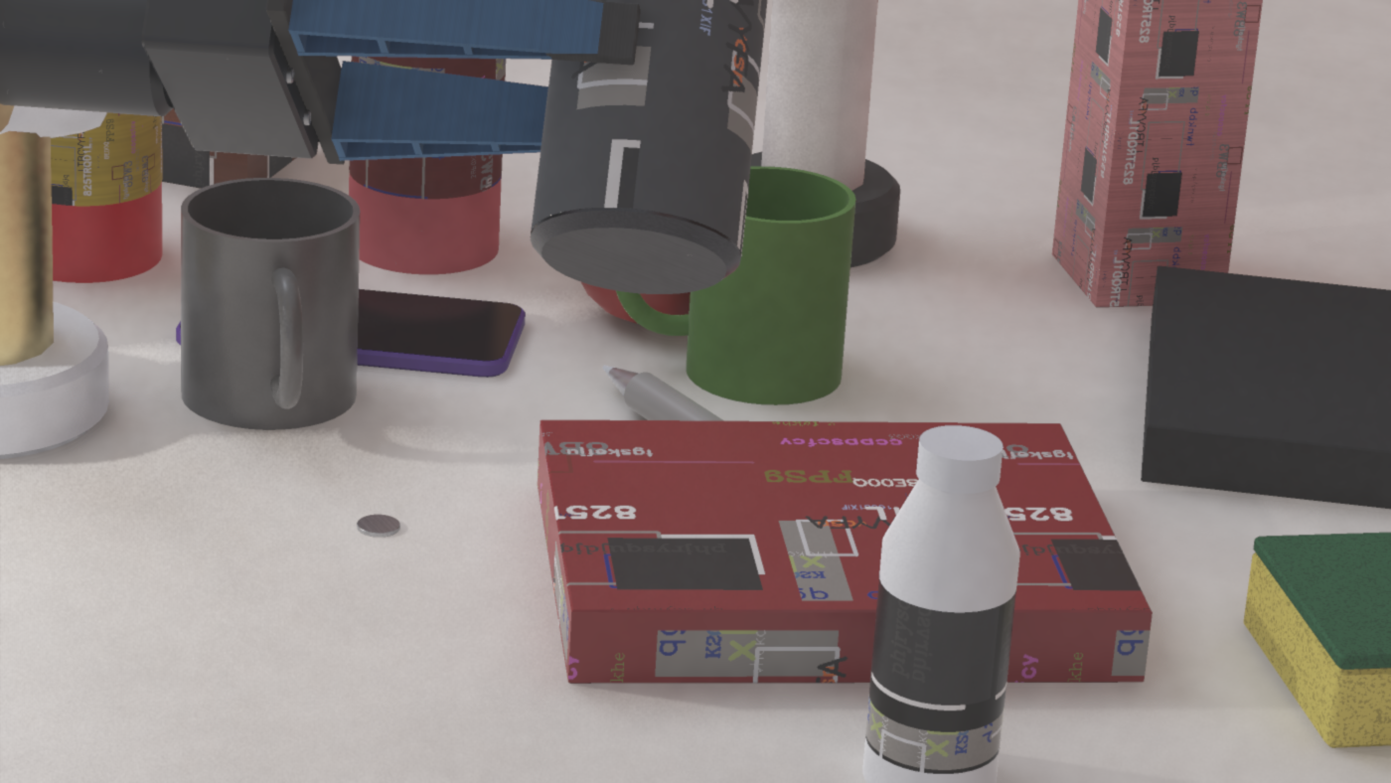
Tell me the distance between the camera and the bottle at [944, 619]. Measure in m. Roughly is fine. 1.3 meters.
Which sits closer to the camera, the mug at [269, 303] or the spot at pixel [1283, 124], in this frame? The mug at [269, 303].
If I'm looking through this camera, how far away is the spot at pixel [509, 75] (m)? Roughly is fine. 2.0 meters.
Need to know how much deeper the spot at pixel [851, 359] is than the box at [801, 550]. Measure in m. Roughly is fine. 0.3 meters.
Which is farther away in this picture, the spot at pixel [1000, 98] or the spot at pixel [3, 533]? The spot at pixel [1000, 98].
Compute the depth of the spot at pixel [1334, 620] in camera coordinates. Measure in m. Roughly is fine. 1.4 meters.
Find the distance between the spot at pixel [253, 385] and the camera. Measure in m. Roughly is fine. 1.6 meters.
